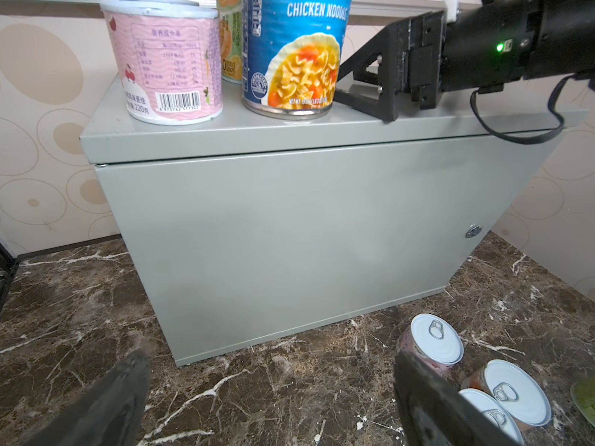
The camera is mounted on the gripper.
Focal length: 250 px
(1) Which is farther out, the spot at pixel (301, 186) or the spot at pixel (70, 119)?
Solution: The spot at pixel (70, 119).
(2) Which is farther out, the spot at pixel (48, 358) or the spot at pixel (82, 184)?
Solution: The spot at pixel (82, 184).
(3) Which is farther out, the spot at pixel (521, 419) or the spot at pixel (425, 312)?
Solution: The spot at pixel (425, 312).
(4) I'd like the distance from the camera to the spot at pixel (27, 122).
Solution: Approximately 38.1 cm.
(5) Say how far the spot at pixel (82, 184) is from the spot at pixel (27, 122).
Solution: Approximately 13.0 cm.
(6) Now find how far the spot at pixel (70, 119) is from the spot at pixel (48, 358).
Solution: Approximately 37.9 cm.
